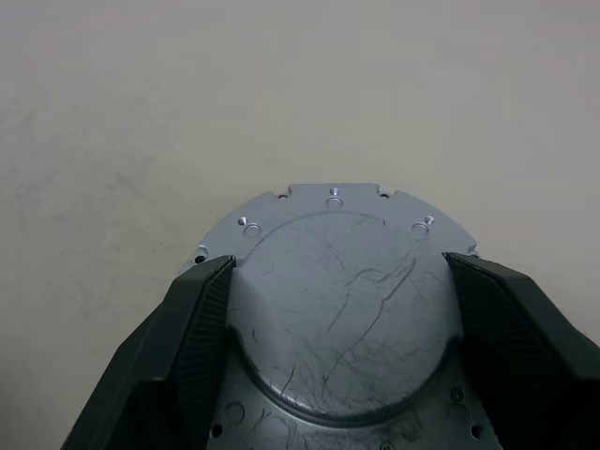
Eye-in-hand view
Please verify whether the lens is less than 23cm from the lid near (332, 202).
1: Yes
2: No
-> 1: Yes
checking depth order, pixel (279, 235) or pixel (263, 408) nearer the camera?
1: pixel (263, 408)
2: pixel (279, 235)
-> 1: pixel (263, 408)
How far is pixel (373, 330) from me, looking through this camera?
1: 14cm
2: 8cm
-> 2: 8cm
Looking at this photo, what's the depth of pixel (239, 248)?
1: 10cm
2: 5cm
-> 1: 10cm
Depth estimate for pixel (379, 375), please.
1: 24cm
2: 14cm
3: 8cm
4: 41cm
-> 3: 8cm
dist the lid near (332, 202) to pixel (373, 330)?
1: 6cm
2: 8cm
3: 3cm
4: 4cm
-> 4: 4cm
At what distance from the camera does pixel (378, 313) appear?
1: 9cm
2: 16cm
-> 1: 9cm
Give me the range from the camera to pixel (268, 422).
1: 14cm
2: 8cm
-> 2: 8cm
